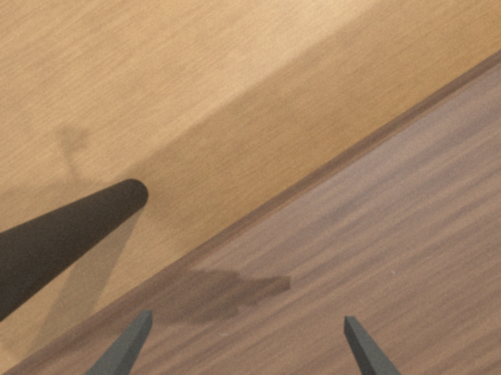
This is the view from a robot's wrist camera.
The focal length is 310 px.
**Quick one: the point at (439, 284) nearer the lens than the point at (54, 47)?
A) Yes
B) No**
A

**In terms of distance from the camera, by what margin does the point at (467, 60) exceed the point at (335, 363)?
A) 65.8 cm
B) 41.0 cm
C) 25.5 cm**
A

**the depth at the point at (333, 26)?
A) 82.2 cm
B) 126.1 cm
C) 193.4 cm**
A

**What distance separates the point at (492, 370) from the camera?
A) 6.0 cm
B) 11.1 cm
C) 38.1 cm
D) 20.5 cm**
D

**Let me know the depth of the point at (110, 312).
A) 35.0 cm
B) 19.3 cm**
B

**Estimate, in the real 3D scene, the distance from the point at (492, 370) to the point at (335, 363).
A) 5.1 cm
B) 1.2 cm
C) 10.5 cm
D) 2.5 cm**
C

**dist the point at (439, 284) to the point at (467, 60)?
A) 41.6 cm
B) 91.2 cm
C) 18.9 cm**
B

